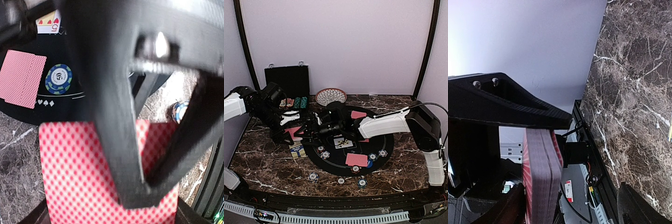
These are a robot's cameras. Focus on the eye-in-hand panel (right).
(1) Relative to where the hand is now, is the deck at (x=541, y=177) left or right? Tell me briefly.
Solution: It's left for the deck at (x=541, y=177).
